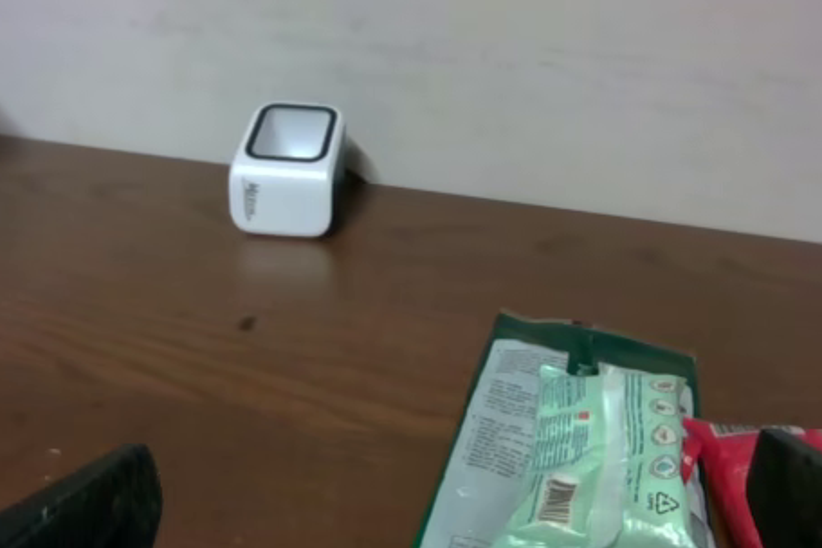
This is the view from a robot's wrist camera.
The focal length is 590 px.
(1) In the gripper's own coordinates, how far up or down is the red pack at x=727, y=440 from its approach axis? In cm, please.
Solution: Down: 13.4 centimetres
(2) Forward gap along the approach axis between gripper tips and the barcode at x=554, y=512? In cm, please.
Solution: Approx. 11.7 centimetres
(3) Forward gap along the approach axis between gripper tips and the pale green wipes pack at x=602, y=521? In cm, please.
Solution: Approx. 10.8 centimetres
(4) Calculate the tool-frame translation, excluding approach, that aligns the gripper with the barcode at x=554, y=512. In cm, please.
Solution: Right: 4.8 centimetres / down: 12.9 centimetres
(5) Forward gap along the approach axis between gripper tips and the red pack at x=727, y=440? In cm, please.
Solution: Approx. 17.1 centimetres
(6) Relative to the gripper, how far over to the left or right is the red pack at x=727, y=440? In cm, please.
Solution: Right: 14.8 centimetres
